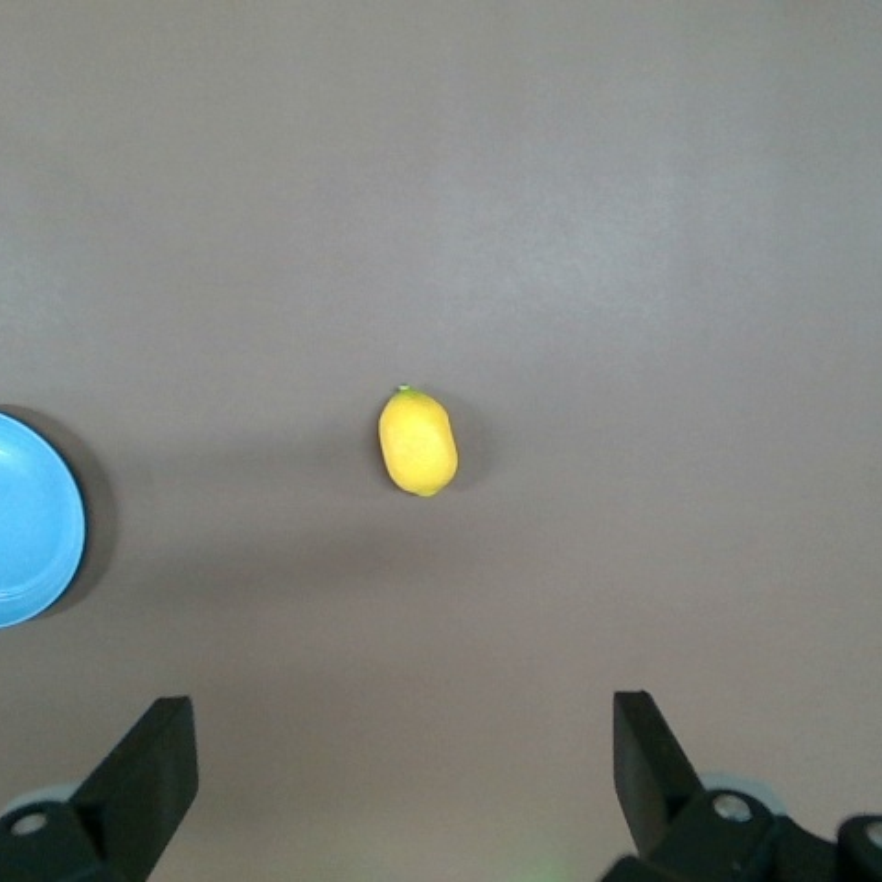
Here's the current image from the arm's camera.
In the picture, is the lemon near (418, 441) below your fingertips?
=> no
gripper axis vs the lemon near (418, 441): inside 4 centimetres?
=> yes
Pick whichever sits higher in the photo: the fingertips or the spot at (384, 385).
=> the spot at (384, 385)
